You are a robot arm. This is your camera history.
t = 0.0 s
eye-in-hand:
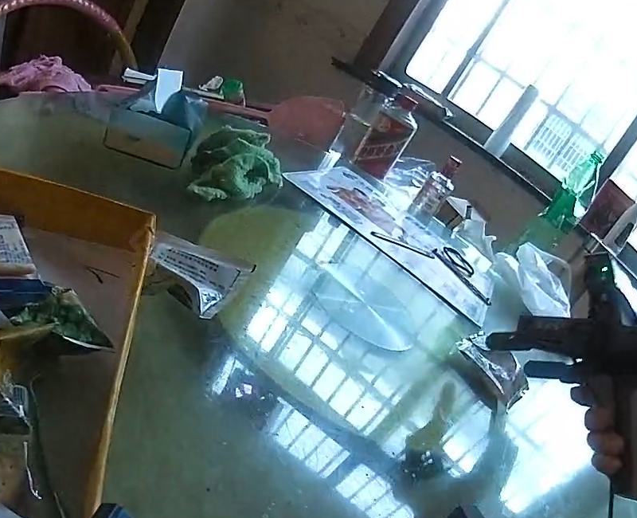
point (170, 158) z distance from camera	482 mm
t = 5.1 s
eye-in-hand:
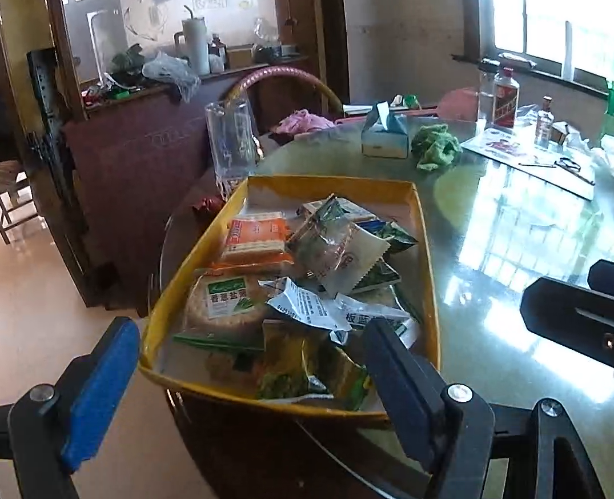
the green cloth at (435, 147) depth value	578 mm
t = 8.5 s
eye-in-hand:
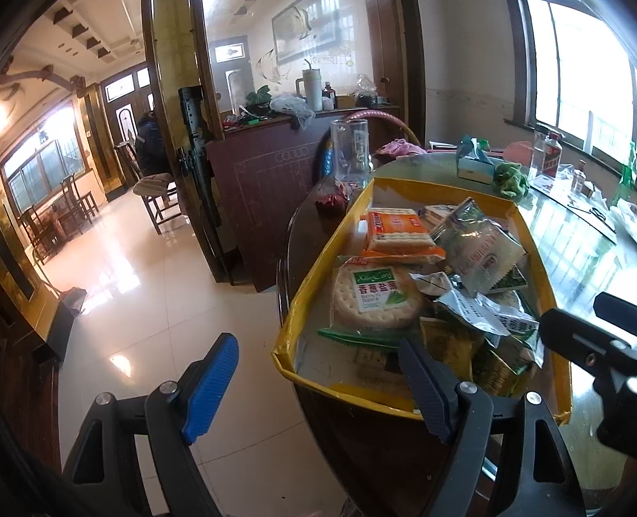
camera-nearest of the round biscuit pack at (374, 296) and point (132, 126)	The round biscuit pack at (374, 296)
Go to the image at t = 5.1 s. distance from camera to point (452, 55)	1536 mm
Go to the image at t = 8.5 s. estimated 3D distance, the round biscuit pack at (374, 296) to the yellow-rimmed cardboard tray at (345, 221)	108 mm
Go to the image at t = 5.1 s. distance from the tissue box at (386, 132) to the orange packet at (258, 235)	378 mm
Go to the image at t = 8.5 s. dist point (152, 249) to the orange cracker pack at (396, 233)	2220 mm
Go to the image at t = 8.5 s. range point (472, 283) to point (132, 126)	5357 mm
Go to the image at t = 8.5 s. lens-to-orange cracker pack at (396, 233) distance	212 mm
